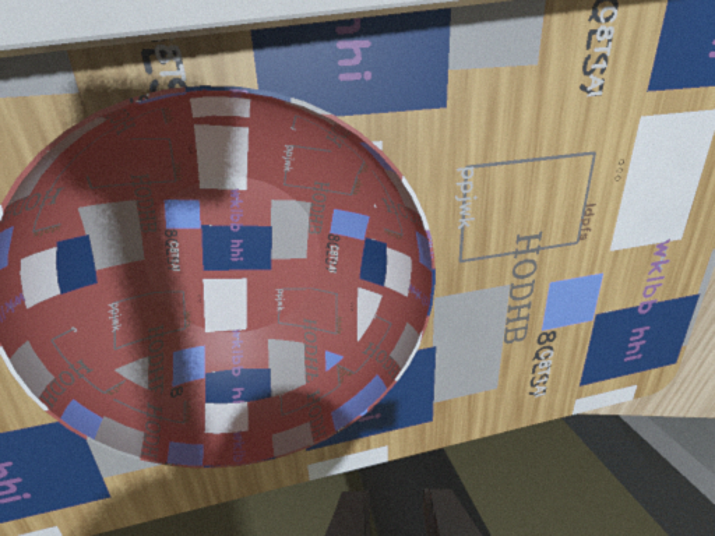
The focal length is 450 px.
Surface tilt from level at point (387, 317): 57 deg
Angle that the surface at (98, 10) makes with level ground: 0 deg
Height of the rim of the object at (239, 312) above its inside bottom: 4 cm
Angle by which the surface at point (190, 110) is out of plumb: 36 deg
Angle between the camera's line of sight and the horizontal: 61 deg
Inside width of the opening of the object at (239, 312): 12 cm
